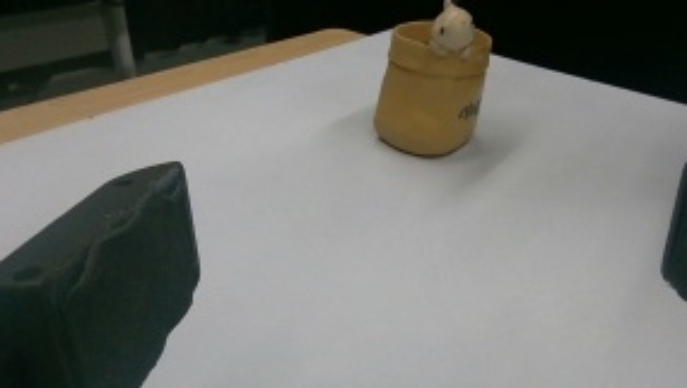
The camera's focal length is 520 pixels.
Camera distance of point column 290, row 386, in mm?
205 mm.
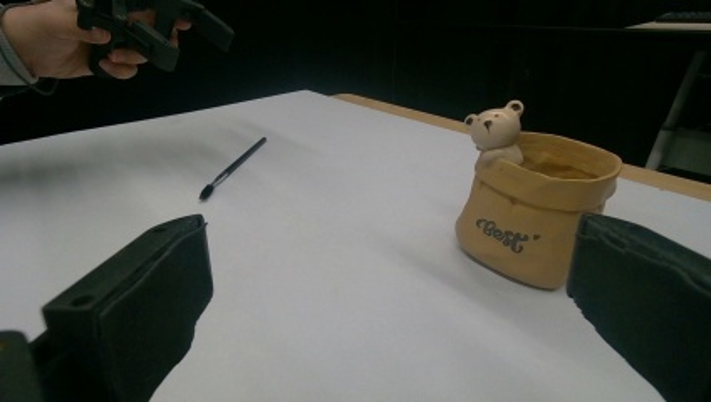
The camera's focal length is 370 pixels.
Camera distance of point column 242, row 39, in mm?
1253 mm.
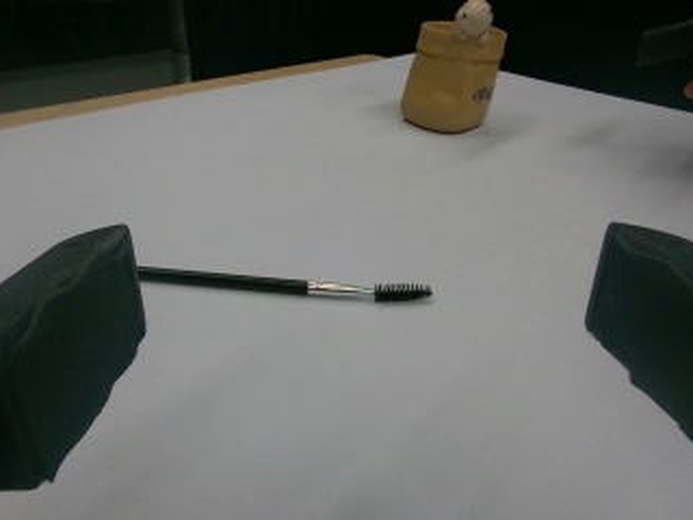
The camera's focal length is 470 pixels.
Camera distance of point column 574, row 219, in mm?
294 mm.
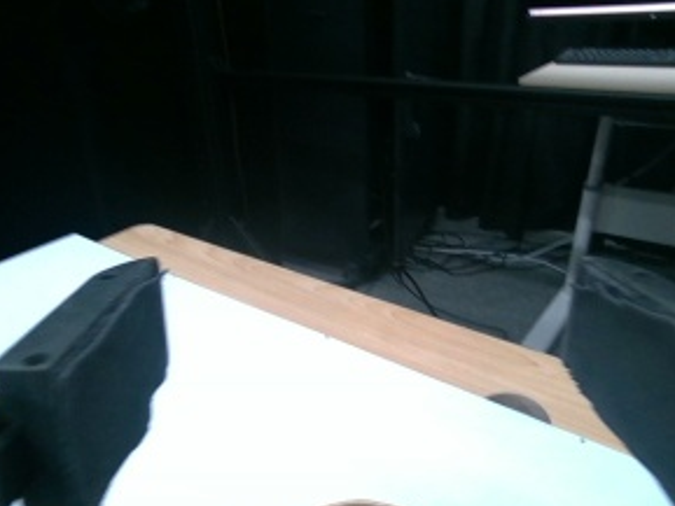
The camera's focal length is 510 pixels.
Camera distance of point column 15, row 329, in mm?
450 mm.
